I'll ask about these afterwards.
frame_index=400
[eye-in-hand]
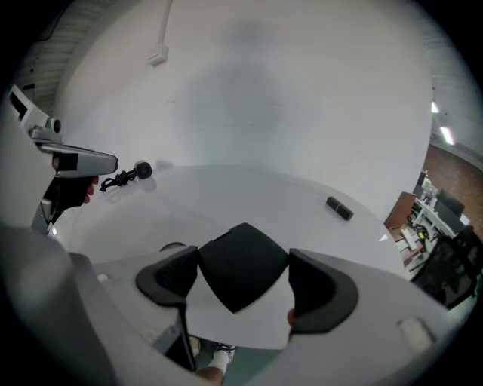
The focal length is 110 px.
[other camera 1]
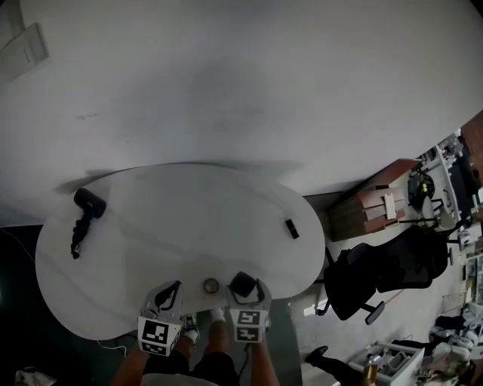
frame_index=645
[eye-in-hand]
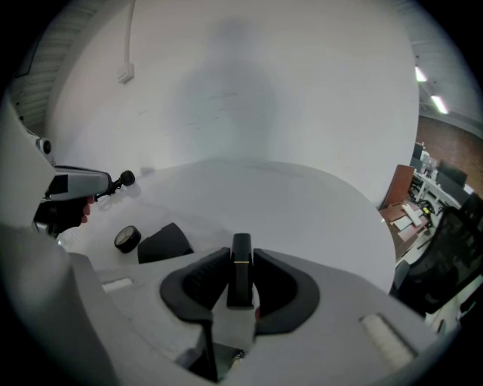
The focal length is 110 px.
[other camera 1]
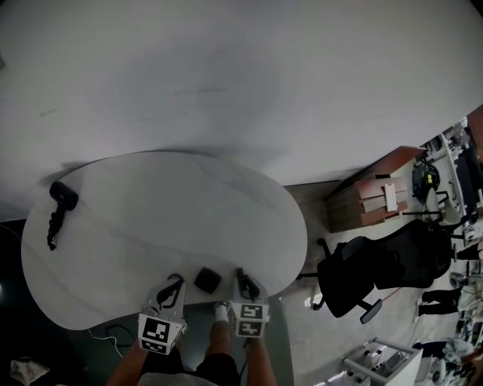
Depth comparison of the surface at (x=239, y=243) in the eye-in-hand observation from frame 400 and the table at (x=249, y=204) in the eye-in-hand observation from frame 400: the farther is the table at (x=249, y=204) in the eye-in-hand observation from frame 400.
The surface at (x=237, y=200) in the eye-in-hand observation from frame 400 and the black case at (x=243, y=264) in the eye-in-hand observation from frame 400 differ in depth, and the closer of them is the black case at (x=243, y=264) in the eye-in-hand observation from frame 400.
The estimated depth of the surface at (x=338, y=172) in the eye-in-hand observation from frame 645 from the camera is 0.50 m.
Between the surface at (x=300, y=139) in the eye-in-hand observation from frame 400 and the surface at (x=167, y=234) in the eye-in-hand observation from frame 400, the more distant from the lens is the surface at (x=300, y=139) in the eye-in-hand observation from frame 400.
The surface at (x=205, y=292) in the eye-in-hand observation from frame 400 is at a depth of 0.11 m.
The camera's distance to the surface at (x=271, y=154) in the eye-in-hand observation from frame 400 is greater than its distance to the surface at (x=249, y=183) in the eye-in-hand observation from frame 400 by 0.11 m.
